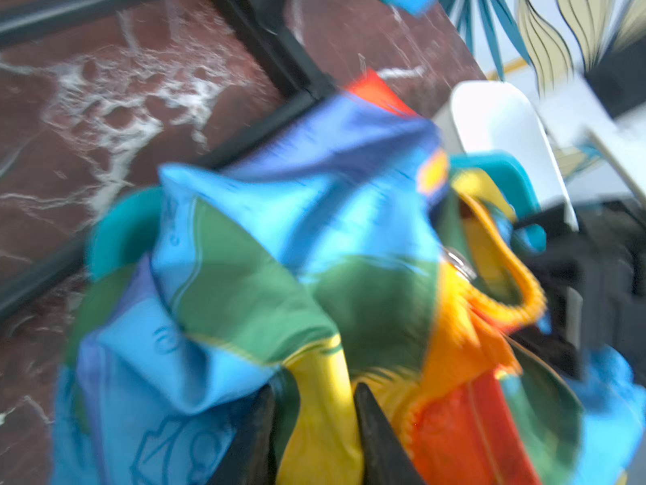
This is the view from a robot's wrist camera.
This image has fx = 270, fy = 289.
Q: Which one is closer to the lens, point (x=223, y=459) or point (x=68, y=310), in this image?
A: point (x=223, y=459)
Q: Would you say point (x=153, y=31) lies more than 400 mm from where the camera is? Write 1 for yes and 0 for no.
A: 0
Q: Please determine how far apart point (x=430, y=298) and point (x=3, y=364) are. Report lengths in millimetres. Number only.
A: 276
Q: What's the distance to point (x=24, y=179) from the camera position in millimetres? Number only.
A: 201
